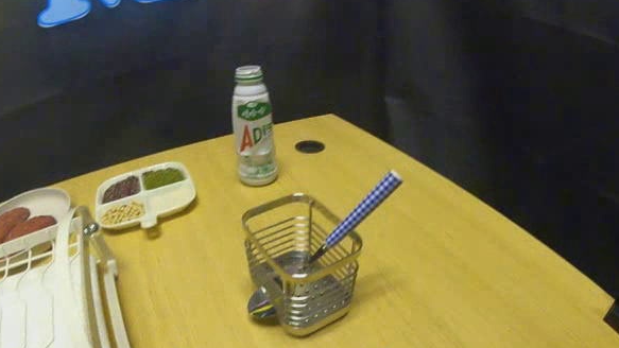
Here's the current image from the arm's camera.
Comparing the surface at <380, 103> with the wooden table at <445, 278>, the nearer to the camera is the wooden table at <445, 278>.
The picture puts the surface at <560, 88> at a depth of 571 mm.
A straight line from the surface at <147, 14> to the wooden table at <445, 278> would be 769 mm long.
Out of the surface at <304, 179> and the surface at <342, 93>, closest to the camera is the surface at <304, 179>.
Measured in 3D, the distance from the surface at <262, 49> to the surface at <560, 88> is 682 mm.
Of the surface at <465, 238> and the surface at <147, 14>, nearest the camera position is the surface at <465, 238>.
